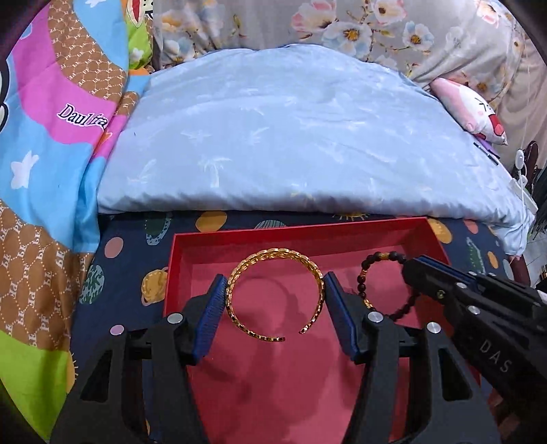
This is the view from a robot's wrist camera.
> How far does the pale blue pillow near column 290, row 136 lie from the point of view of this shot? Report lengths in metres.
0.26 metres
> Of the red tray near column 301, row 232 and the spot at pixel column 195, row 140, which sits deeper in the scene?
The spot at pixel column 195, row 140
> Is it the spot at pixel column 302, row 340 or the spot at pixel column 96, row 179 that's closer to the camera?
The spot at pixel column 302, row 340
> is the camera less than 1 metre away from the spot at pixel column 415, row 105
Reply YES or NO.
YES
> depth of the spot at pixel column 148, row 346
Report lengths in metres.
0.06 metres
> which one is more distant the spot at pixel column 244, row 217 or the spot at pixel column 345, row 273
The spot at pixel column 244, row 217
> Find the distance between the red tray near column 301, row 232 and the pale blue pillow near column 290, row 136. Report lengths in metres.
0.15 metres
